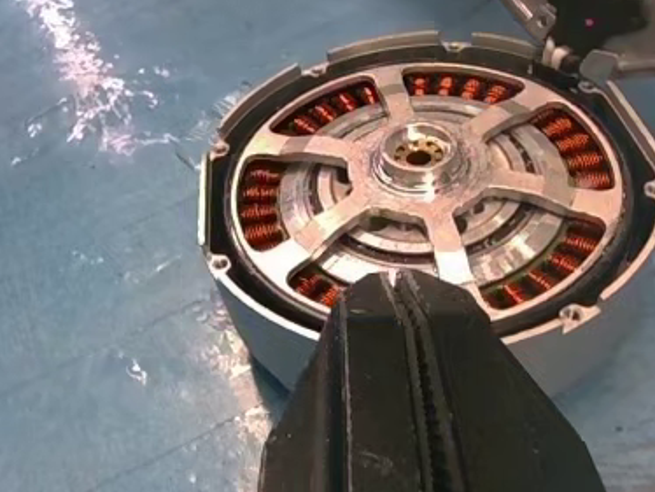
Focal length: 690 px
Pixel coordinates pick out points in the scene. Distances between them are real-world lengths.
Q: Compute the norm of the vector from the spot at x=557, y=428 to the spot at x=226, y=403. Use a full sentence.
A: The estimated distance from the spot at x=226, y=403 to the spot at x=557, y=428 is 9.6 cm.
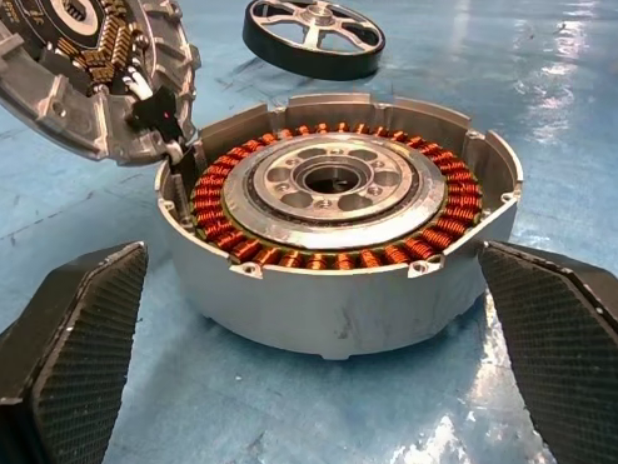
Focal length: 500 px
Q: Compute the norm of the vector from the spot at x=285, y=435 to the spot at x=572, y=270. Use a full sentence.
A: The estimated distance from the spot at x=572, y=270 to the spot at x=285, y=435 is 6.7 cm.
